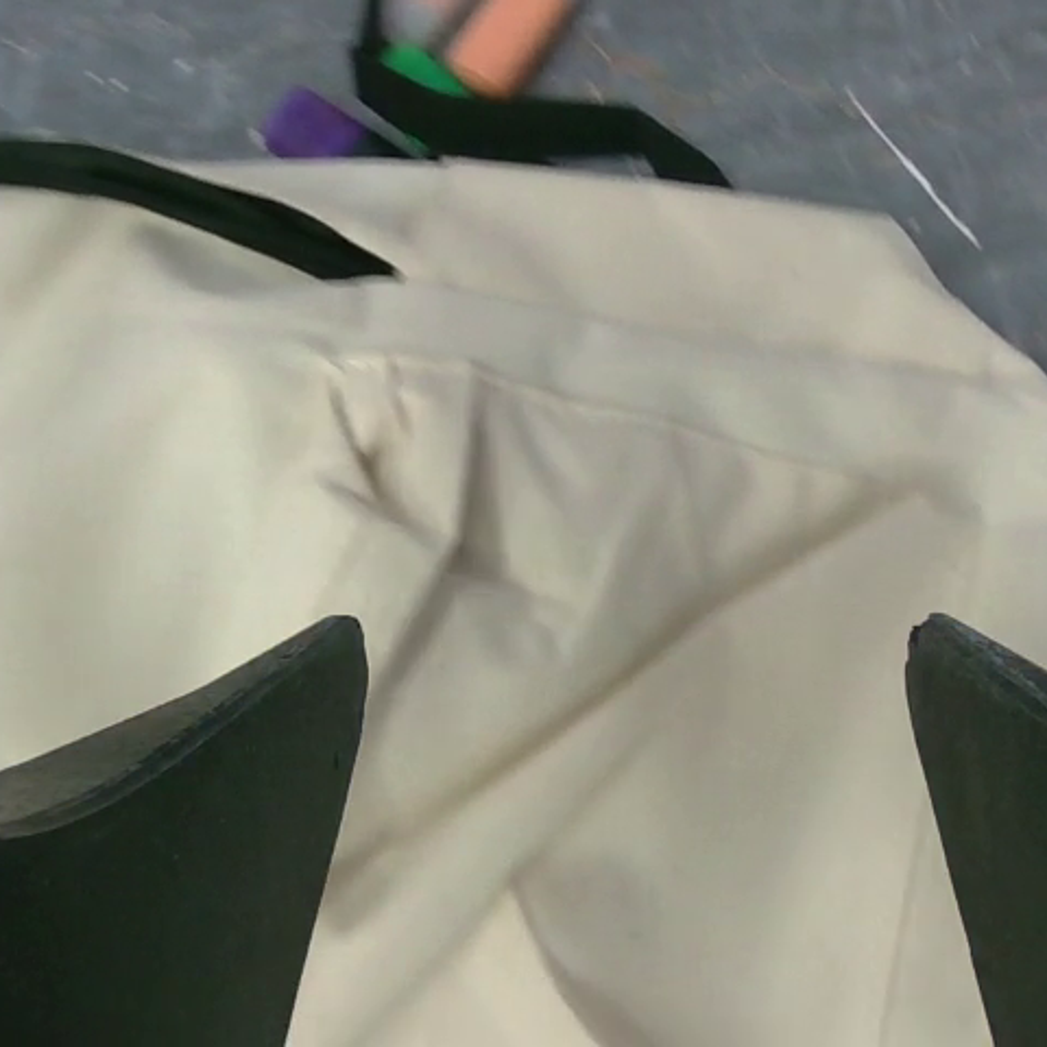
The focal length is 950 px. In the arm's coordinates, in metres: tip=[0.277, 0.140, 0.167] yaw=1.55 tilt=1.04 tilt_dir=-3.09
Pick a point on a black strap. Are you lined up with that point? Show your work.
Black strap: at (75, 169)
Where the gripper would land if it went straight down: (679, 645)
Gap right in the picture ~ -0.148 m
Gap up in the picture ~ 0.117 m
Picture right, in the arm's axes = (cos(yaw), sin(yaw)) = (cos(1.55), sin(1.55)) = (0.021, 1.000)
Picture up, in the arm's axes = (-sin(yaw), cos(yaw)) = (-1.000, 0.021)
Move = gap right * picture right + gap up * picture up = -0.148 * (0.021, 1.000) + 0.117 * (-1.000, 0.021) = (-0.120, -0.146) m
Target = tip + move = (0.277, 0.140) + (-0.120, -0.146) = (0.157, -0.006) m
Distance to move = sqrt((-0.120)**2 + (-0.146)**2) = 0.189 m
Lined up (within 0.02 m)? 0.189 >= 0.02, so no
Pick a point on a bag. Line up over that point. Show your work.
Bag: at (600, 426)
Where the gripper would land if it went straight down: (679, 645)
Gap right in the picture ~ -0.018 m
Gap up in the picture ~ 0.054 m
Picture right, in the arm's axes = (cos(yaw), sin(yaw)) = (cos(1.55), sin(1.55)) = (0.021, 1.000)
Picture up, in the arm's axes = (-sin(yaw), cos(yaw)) = (-1.000, 0.021)
Move = gap right * picture right + gap up * picture up = -0.018 * (0.021, 1.000) + 0.054 * (-1.000, 0.021) = (-0.054, -0.017) m
Target = tip + move = (0.277, 0.140) + (-0.054, -0.017) = (0.223, 0.123) m
Distance to move = sqrt((-0.054)**2 + (-0.017)**2) = 0.057 m
Lined up already (within 0.02 m)? 0.057 >= 0.02, so no
